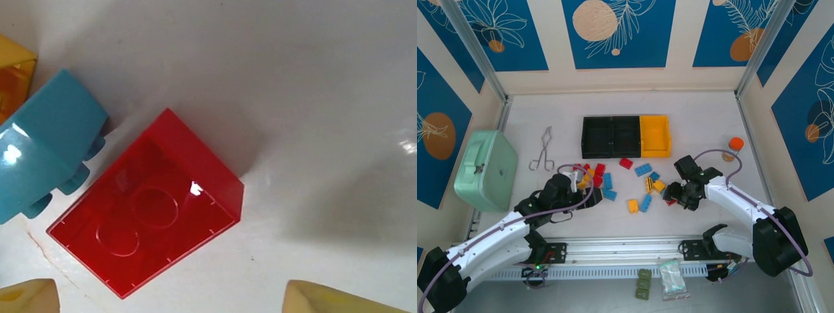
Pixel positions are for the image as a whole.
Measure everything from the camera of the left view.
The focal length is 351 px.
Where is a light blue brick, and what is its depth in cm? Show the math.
Pixel: (31, 168)
Edges: (5, 123), (61, 185)
Span in pixels = √((61 - 5)² + (185 - 123)²) = 84 px
Real span ≈ 1.9 cm
Distance = focal length × real span / span in pixels = 351 × 1.9 / 84 = 7.9 cm
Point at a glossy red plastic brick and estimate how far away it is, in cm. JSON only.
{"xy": [150, 203], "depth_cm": 9.5}
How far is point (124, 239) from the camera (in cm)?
10.0
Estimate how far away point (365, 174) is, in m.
0.094
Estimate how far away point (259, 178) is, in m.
0.103
